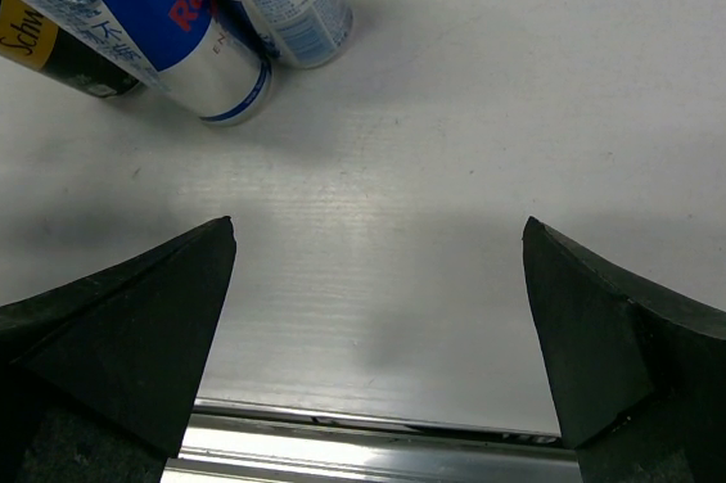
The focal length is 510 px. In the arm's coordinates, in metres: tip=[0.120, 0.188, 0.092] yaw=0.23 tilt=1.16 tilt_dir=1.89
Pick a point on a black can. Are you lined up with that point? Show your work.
Black can: at (8, 27)
Going straight down, the gripper lands at: (424, 262)
Error right in the picture ~ -0.165 m
Error up in the picture ~ 0.094 m
Picture right, in the arm's axes = (cos(yaw), sin(yaw)) = (cos(0.23), sin(0.23)) = (0.974, 0.228)
Picture up, in the arm's axes = (-sin(yaw), cos(yaw)) = (-0.228, 0.974)
Move = error right * picture right + error up * picture up = -0.165 * (0.974, 0.228) + 0.094 * (-0.228, 0.974) = (-0.182, 0.054) m
Goal = tip + move = (0.120, 0.188) + (-0.182, 0.054) = (-0.062, 0.242) m
Distance to move = sqrt((-0.182)**2 + 0.054**2) = 0.190 m
Lined up (within 0.02 m)? 0.190 >= 0.02, so no
